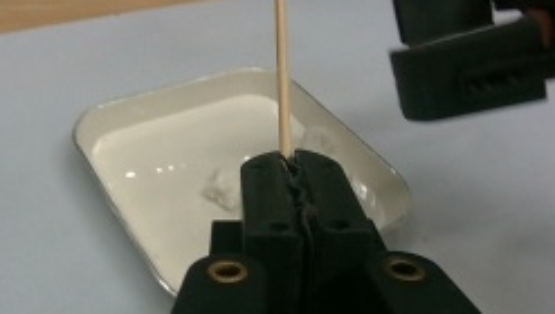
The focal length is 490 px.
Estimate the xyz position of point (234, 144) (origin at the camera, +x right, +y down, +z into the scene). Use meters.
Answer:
(-0.027, -0.007, 0.301)

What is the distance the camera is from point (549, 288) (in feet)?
0.88

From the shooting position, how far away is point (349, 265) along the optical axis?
0.08 meters

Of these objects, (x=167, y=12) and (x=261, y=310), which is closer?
(x=261, y=310)

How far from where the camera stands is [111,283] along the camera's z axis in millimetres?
217

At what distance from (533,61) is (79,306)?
0.19 meters

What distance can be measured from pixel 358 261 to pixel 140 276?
0.17 meters

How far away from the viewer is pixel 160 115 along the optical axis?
304mm

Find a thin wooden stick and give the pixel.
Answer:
(281, 23)

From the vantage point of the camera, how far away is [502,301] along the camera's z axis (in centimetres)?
25.4

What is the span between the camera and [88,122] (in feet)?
0.89

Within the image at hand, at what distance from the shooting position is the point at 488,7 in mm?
220

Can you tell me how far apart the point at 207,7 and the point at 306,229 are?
381mm

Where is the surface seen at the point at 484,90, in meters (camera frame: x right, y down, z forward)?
(0.058, -0.019, 0.144)

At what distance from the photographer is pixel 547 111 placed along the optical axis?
1.317 feet

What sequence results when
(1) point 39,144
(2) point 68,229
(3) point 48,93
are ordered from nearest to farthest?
1. (2) point 68,229
2. (1) point 39,144
3. (3) point 48,93

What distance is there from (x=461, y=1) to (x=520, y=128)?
0.604 feet

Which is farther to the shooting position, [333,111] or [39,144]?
[333,111]

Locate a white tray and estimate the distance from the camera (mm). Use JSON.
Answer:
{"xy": [104, 122], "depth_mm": 281}
